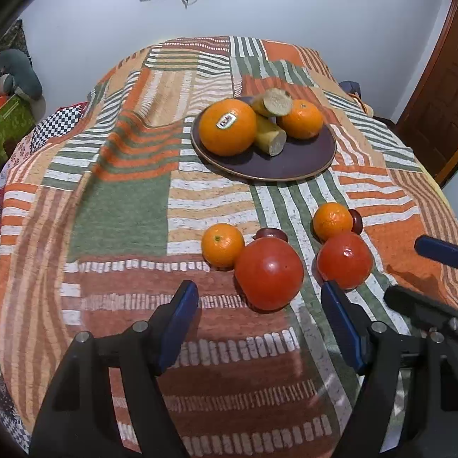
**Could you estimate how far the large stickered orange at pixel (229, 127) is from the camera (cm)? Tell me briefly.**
Measured from the camera, the large stickered orange at pixel (229, 127) is 19.8 cm away.

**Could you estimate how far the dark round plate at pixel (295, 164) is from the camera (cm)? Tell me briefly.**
Measured from the camera, the dark round plate at pixel (295, 164) is 24.8 cm away.

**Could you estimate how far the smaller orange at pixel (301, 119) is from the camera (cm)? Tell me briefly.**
Measured from the camera, the smaller orange at pixel (301, 119) is 25.1 cm away.

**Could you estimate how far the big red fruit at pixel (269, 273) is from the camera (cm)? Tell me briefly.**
Measured from the camera, the big red fruit at pixel (269, 273) is 13.2 cm away.

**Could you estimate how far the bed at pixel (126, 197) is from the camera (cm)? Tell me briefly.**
Measured from the camera, the bed at pixel (126, 197) is 19.2 cm away.

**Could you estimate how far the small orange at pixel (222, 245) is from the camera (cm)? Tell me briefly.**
Measured from the camera, the small orange at pixel (222, 245) is 15.6 cm away.

